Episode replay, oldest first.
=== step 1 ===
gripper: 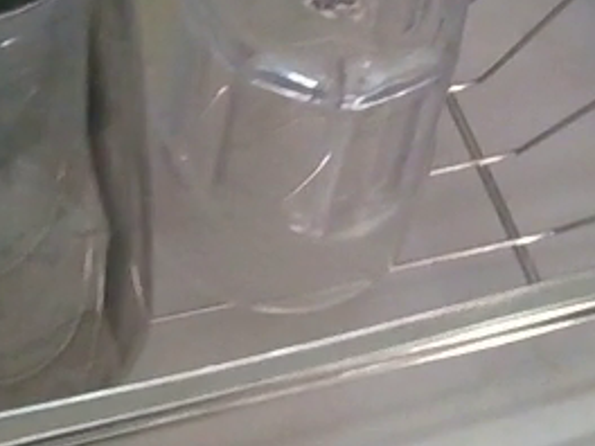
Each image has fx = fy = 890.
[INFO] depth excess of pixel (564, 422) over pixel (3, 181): 138 mm
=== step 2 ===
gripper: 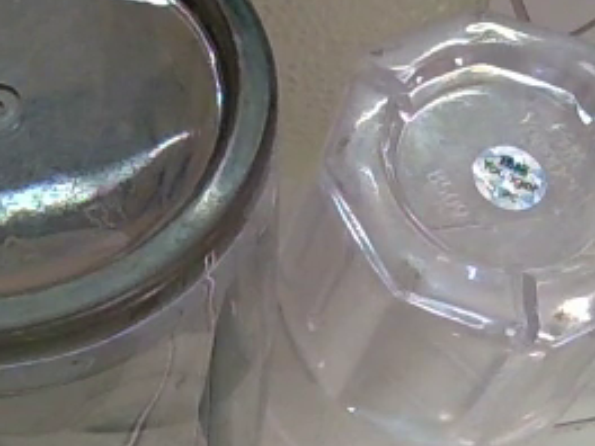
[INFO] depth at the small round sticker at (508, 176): 156 mm
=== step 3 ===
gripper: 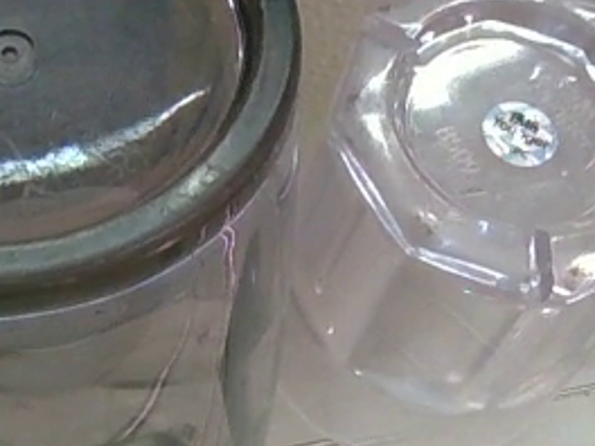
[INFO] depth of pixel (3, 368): 98 mm
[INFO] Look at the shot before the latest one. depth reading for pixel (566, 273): 152 mm
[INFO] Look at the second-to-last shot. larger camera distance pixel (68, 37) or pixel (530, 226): pixel (530, 226)
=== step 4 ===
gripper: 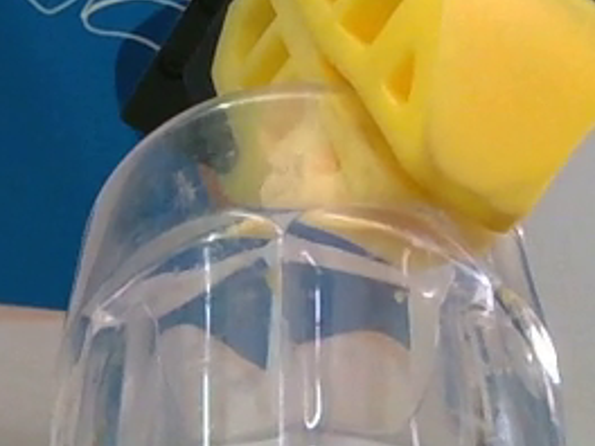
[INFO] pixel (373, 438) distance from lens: 70 mm
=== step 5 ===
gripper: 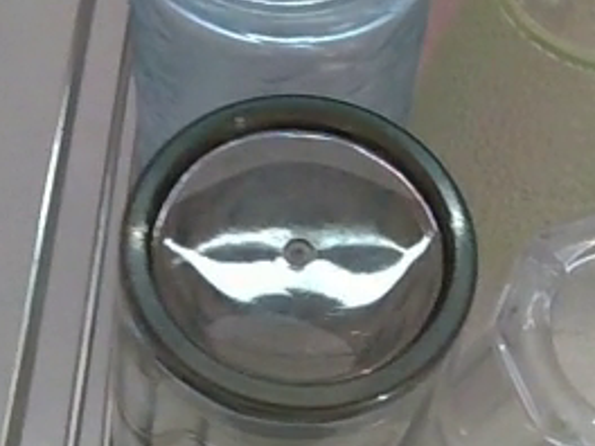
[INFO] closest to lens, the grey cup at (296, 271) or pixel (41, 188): the grey cup at (296, 271)
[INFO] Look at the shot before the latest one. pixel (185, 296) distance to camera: 81 mm
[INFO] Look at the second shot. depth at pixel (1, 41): 108 mm
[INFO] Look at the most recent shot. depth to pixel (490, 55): 215 mm
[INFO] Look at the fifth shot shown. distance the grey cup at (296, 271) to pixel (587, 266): 86 mm
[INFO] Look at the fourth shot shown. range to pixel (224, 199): 91 mm
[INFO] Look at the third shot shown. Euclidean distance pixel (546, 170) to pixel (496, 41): 27 mm
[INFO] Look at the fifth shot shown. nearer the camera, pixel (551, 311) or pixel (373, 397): pixel (373, 397)
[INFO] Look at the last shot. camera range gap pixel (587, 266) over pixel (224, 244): 54 mm
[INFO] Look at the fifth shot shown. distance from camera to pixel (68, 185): 330 mm
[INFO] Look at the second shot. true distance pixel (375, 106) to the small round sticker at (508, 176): 27 mm
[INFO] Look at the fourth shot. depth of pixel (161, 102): 172 mm
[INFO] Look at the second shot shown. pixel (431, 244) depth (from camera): 149 mm
